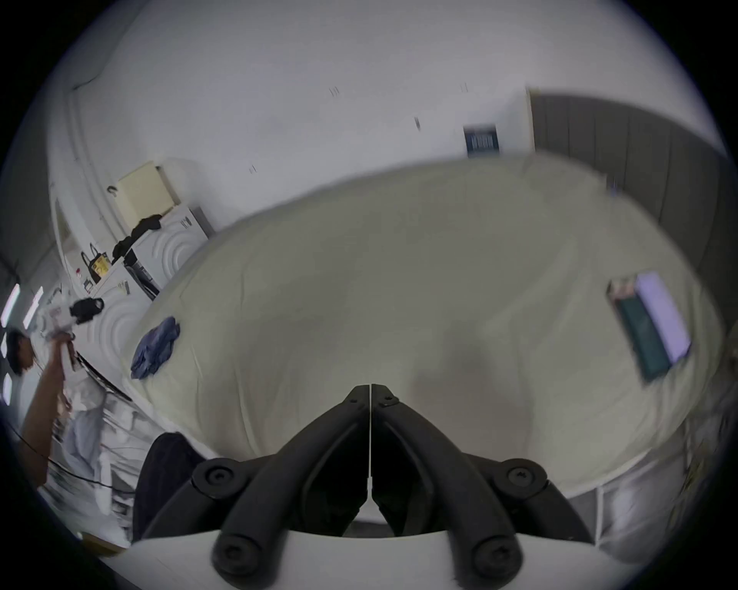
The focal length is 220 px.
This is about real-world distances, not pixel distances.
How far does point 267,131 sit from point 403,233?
109.4cm

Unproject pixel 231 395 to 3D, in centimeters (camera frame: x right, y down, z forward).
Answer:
(-22.6, 16.3, 28.8)

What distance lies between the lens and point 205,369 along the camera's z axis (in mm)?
344

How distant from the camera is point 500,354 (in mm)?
224

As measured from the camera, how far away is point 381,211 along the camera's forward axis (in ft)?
1.877

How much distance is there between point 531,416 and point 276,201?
1.483m

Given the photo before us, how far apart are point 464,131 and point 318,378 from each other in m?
1.196

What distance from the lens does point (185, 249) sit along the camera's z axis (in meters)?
1.118

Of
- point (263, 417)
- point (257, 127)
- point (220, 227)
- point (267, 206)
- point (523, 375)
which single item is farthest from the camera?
point (220, 227)

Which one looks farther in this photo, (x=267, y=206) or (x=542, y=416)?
(x=267, y=206)

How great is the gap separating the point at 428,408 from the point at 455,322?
0.119 metres

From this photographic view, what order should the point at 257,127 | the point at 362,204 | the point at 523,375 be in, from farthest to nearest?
the point at 257,127
the point at 362,204
the point at 523,375

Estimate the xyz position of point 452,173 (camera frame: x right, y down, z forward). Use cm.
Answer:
(29.8, -43.4, 66.2)

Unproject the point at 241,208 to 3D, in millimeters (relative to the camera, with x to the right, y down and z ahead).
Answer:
(-885, -600, 1268)

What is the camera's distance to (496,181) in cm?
52.0

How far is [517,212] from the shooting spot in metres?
0.389

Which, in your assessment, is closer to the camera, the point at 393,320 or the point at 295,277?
the point at 393,320

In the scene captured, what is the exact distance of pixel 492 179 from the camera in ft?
1.774

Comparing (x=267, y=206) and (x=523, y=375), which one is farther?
(x=267, y=206)

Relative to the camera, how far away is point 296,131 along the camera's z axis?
35.59 inches

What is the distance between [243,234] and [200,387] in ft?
2.588

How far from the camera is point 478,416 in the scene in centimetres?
18.9

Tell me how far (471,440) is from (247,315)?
0.451 meters
